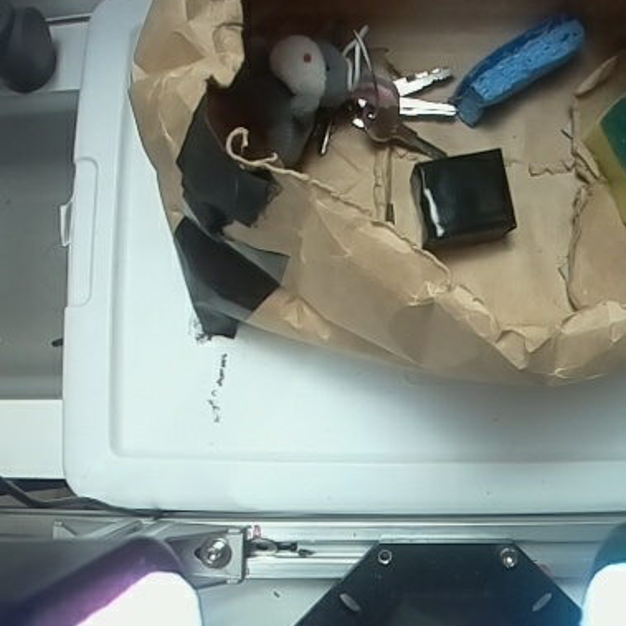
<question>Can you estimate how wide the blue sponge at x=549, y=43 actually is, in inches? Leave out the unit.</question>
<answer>0.9</answer>
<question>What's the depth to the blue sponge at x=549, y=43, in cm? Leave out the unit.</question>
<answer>27.0</answer>
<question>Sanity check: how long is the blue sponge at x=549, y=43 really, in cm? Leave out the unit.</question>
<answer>7.4</answer>
